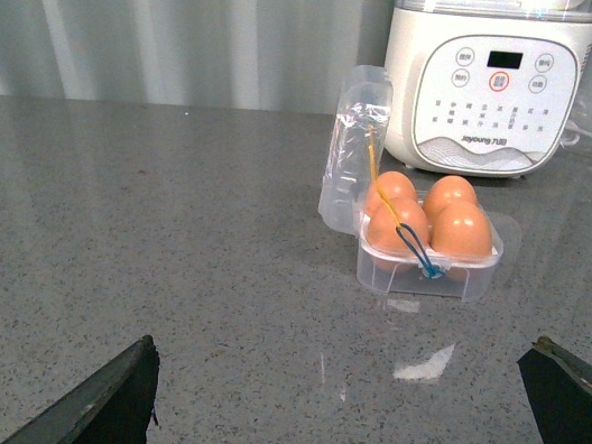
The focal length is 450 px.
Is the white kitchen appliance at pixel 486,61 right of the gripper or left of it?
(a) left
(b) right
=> (b) right
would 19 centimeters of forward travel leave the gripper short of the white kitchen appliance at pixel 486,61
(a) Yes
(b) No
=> (a) Yes
